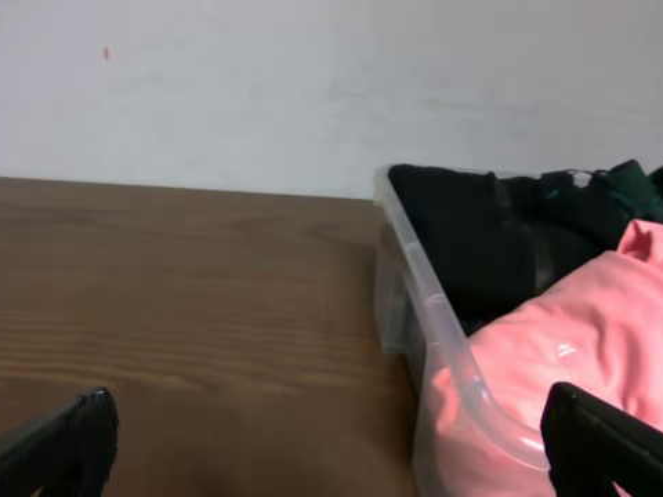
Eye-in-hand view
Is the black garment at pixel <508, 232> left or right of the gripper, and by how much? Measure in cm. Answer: 12.7 centimetres right
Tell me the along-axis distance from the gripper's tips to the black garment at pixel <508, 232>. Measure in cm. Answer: 20.6 centimetres
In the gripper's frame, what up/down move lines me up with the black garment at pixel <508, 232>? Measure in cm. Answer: 5.1 centimetres down
